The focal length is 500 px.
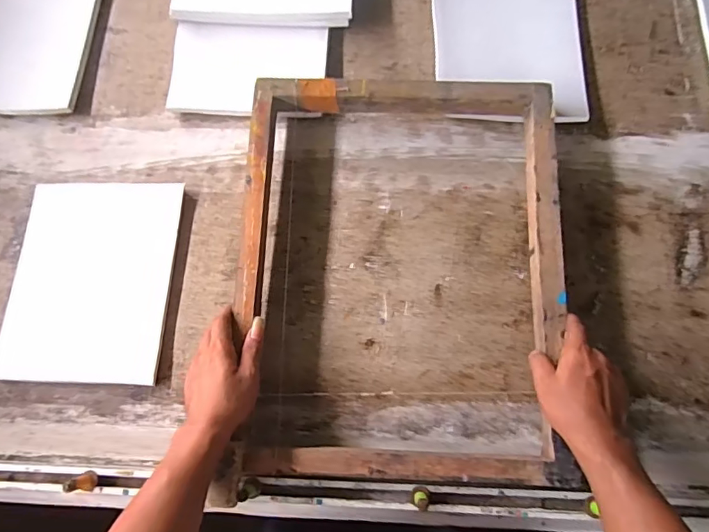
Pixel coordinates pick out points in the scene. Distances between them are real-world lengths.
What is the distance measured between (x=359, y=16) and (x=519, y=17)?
0.24 meters

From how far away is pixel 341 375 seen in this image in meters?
0.62

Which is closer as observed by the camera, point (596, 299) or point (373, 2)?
point (596, 299)

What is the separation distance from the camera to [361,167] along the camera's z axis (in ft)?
2.29

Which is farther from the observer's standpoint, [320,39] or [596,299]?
[320,39]

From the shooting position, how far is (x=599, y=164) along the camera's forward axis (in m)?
0.69

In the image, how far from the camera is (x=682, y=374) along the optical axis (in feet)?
1.96

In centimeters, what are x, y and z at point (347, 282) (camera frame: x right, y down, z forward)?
(-0.9, 2.2, 65.6)

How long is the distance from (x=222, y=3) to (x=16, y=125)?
1.155 feet

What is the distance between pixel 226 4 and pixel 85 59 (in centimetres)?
22.8

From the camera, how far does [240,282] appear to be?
0.61m

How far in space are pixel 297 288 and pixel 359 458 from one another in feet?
0.76

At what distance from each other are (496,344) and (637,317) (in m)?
0.18

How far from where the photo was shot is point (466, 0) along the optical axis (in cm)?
73.2

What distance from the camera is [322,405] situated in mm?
615

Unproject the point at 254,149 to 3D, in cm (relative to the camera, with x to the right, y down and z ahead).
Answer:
(-13.0, -15.2, 64.5)

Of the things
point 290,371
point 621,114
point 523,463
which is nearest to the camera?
point 523,463

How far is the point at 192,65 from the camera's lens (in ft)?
2.40

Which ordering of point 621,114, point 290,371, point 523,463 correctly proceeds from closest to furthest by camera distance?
point 523,463 < point 290,371 < point 621,114

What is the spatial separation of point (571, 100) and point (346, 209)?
13.35 inches

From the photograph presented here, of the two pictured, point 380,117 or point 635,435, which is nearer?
point 635,435

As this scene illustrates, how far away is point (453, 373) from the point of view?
616 mm

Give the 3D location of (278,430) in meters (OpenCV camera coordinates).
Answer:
(-0.091, 0.196, 0.594)
